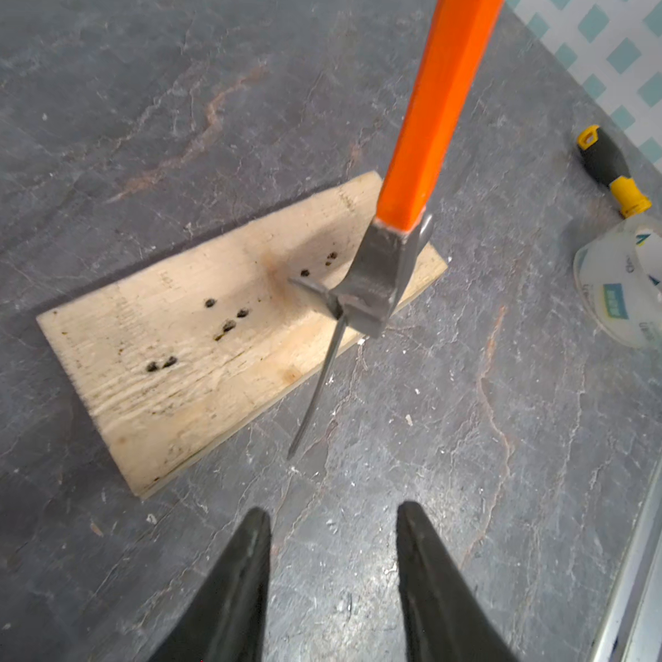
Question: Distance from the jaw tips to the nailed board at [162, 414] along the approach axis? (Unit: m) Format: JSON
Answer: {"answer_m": 0.056}

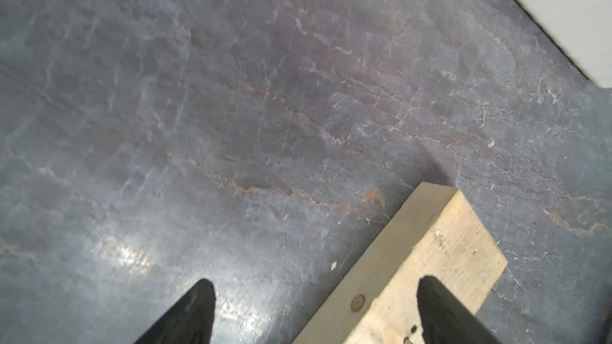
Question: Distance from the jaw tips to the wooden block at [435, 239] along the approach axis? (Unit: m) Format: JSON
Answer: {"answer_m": 0.070}

